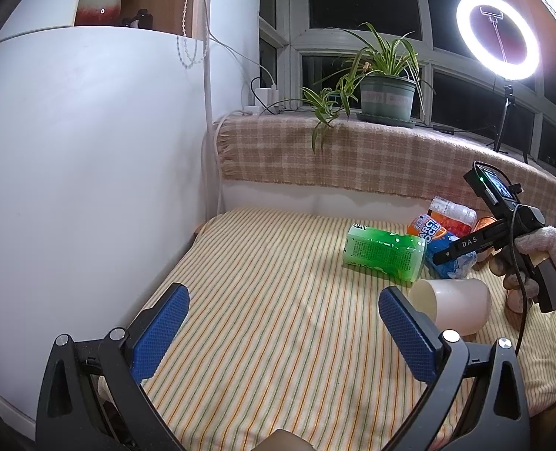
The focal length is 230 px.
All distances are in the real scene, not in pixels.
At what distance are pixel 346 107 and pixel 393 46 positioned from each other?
249 millimetres

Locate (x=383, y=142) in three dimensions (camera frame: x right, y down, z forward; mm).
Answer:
(197, -156, 374)

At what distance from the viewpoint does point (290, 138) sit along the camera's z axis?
1.383ft

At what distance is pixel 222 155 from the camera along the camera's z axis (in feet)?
1.57

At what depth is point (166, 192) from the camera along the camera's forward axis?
1.229 feet

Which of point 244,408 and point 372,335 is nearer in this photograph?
point 244,408

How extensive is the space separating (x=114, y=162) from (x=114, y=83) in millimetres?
118

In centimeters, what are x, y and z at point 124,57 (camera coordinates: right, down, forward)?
(-22.4, -24.1, 20.4)

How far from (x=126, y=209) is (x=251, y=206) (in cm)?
29.1

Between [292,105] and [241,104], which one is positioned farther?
[292,105]

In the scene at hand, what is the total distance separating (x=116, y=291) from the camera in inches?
10.98

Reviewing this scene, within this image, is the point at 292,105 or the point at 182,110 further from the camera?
the point at 292,105

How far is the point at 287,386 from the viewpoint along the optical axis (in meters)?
0.18

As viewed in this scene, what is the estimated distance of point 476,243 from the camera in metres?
0.19

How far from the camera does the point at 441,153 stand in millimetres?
343

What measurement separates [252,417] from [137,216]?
1.050ft

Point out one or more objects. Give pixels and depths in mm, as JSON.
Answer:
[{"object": "striped cloth", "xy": [281, 269], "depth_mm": 335}]

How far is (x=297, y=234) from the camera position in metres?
0.42
